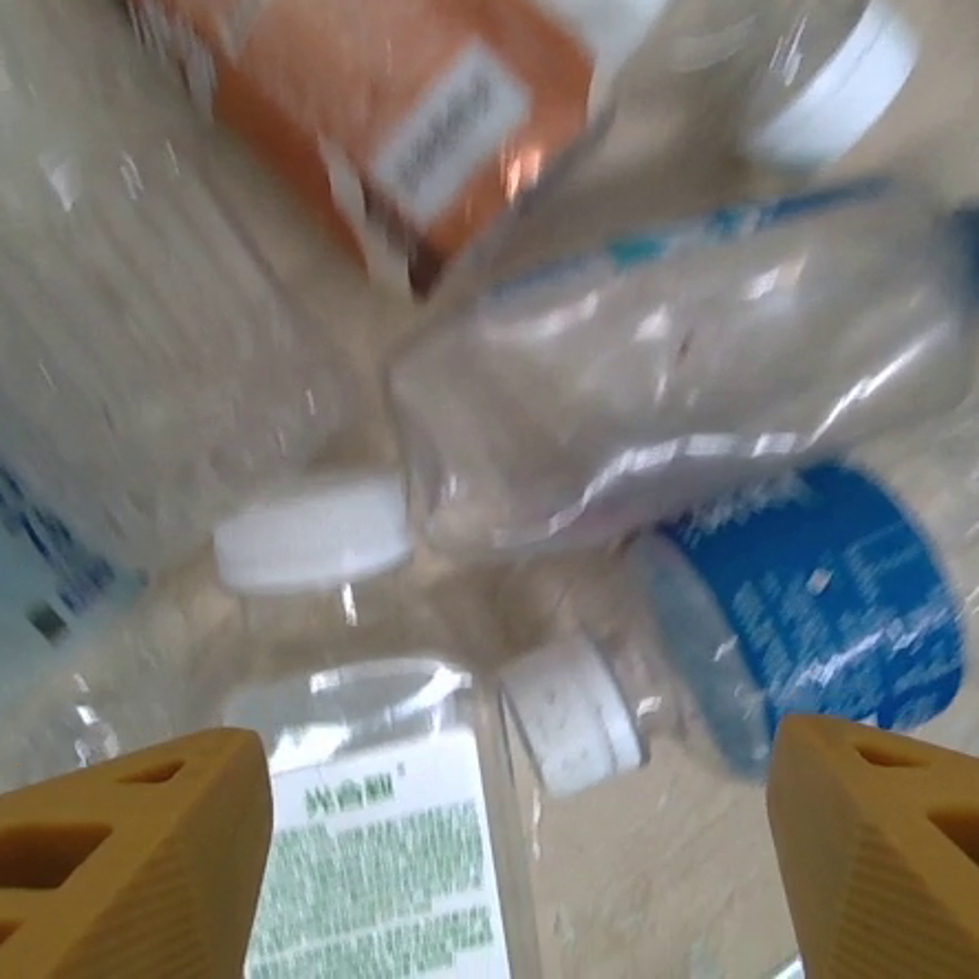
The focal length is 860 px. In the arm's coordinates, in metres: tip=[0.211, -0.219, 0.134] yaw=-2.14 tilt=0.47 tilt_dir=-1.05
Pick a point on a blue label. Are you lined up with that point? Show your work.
Blue label: pixel (812, 616)
Going straight down, the gripper lands at: (398, 565)
Error right in the picture ≈ 0.073 m
Error up in the picture ≈ -0.002 m
Picture right, in the arm's axes = (cos(yaw), sin(yaw)) = (cos(-2.14), sin(-2.14)) = (-0.539, -0.842)
Picture up, in the arm's axes = (-sin(yaw), cos(yaw)) = (0.842, -0.539)
Move = error right × picture right + error up × picture up = 0.073 × (-0.539, -0.842) + (-0.002) × (0.842, -0.539) = (-0.041, -0.060) m
Target = tip + move = (0.211, -0.219) + (-0.041, -0.060) = (0.170, -0.279) m
Distance to move = √((-0.041)² + (-0.060)²) = 0.073 m
Lined up (within 0.02 m)? 0.073 ≥ 0.02, so no
